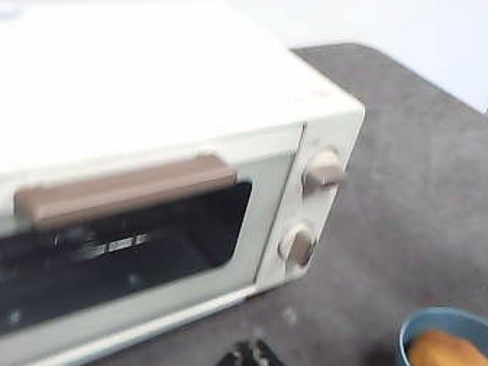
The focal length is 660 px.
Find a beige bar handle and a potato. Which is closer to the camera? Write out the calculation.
Beige bar handle: at (86, 200), depth ≈ 36.6 cm
Potato: at (446, 360), depth ≈ 54.1 cm
Compare the depths: 36.6 < 54.1
Closer to the camera: beige bar handle
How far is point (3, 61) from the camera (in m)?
0.442
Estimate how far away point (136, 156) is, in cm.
39.9
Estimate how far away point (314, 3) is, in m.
1.150
